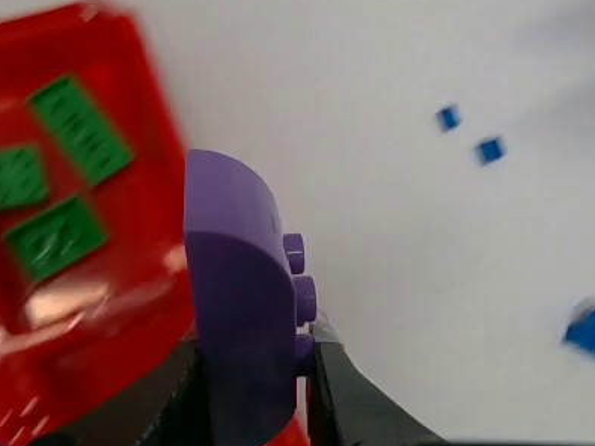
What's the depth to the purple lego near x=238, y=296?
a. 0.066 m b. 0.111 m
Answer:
b
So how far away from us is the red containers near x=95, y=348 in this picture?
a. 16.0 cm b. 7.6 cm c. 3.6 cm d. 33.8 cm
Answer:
d
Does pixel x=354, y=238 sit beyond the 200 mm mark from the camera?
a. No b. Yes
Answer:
b
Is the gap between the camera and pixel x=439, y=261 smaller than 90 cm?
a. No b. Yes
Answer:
b
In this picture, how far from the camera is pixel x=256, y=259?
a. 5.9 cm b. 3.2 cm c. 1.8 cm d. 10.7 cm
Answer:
d
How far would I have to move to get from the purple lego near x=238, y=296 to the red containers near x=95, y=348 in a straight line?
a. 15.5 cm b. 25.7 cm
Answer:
b
